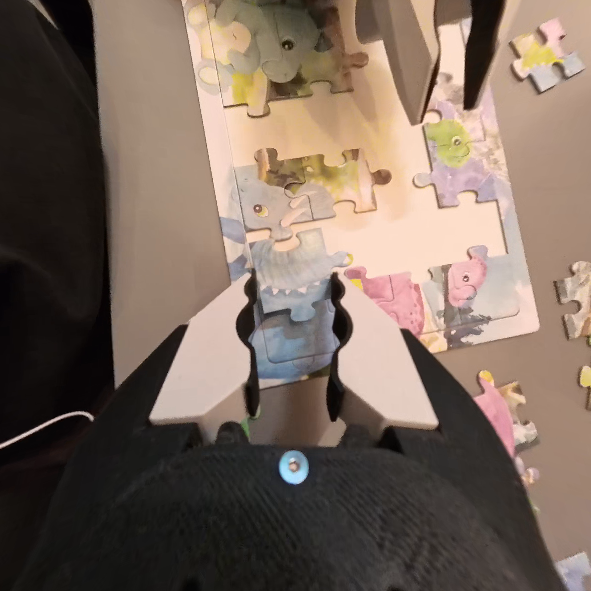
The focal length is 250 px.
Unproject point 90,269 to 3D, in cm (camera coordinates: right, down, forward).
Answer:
(-11.9, -1.5, 14.4)

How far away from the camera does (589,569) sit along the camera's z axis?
0.180 meters

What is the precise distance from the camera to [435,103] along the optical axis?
185 mm

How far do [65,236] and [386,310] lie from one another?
198 mm

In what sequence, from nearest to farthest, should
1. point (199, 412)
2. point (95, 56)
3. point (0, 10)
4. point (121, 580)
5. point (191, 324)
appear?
point (121, 580), point (199, 412), point (191, 324), point (0, 10), point (95, 56)

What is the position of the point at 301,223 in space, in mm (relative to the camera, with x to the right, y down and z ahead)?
(4, -50, 173)

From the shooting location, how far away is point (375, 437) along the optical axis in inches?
2.57

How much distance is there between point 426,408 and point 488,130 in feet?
0.748

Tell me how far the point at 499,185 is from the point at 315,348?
185mm

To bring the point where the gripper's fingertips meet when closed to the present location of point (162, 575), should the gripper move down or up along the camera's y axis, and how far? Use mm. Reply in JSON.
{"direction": "down", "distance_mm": 57}

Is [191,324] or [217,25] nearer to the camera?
[191,324]

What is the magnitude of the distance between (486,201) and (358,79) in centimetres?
13.1

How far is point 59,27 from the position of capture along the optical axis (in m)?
0.228

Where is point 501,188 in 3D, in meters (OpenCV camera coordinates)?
(0.156, -0.081, 0.187)

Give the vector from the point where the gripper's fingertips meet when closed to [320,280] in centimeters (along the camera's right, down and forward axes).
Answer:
(1.7, 0.4, 1.1)

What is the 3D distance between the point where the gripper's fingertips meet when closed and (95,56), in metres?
0.200

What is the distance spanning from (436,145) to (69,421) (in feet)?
1.093

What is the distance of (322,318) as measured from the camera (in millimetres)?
172

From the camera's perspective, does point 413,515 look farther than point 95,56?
No

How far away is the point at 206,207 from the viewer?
0.553 ft

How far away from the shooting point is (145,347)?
0.162 metres

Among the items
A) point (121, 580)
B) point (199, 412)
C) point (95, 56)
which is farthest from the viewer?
point (95, 56)

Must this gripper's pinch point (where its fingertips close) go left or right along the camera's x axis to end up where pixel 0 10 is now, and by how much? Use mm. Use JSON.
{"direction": "left", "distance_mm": 139}

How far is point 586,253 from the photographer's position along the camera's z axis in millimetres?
191

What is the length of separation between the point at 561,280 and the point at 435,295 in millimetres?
101

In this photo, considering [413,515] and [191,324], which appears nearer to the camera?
[413,515]

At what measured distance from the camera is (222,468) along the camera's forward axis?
50 millimetres
